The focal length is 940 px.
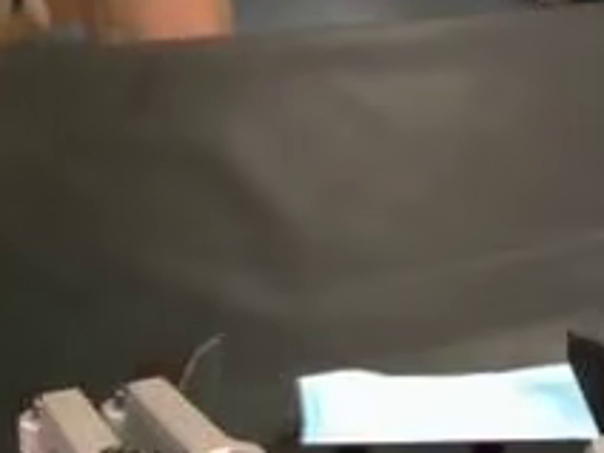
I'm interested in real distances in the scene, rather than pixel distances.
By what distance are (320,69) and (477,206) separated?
0.342ft

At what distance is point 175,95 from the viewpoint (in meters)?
0.39

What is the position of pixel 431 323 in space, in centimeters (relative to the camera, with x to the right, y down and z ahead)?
(4.1, 3.0, 29.3)

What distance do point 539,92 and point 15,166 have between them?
0.21 metres

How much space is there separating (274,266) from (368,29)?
15.2 centimetres

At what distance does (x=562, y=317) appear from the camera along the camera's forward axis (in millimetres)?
292

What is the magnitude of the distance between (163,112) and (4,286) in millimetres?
101

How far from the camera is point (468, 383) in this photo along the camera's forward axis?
272mm

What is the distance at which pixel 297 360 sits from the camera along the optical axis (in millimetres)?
284

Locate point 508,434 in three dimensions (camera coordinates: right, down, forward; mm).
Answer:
(60, 60, 274)

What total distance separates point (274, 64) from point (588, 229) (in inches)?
6.11

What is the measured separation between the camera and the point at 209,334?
0.29 metres

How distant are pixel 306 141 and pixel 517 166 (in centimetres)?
8.1

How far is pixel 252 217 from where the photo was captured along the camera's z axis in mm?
332

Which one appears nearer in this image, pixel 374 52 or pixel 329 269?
pixel 329 269

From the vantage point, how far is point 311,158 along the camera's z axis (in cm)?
35.5

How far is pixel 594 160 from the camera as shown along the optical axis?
13.67 inches

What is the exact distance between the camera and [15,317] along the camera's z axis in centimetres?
30.2

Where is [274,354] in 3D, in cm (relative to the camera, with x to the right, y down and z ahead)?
(-0.8, 3.8, 28.7)

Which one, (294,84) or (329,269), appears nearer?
(329,269)
